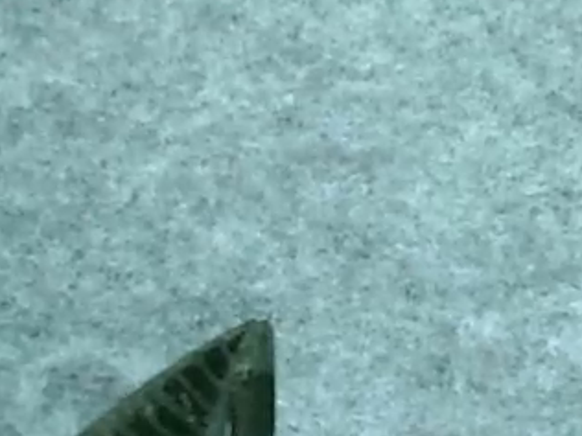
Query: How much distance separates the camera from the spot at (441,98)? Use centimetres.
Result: 15.7 centimetres
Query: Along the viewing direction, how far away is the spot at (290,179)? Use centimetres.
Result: 15.3 centimetres
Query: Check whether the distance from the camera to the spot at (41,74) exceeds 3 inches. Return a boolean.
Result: true
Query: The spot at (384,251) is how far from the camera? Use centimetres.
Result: 15.2 centimetres
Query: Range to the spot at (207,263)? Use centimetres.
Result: 15.0 centimetres
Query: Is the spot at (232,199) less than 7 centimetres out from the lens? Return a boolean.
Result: false
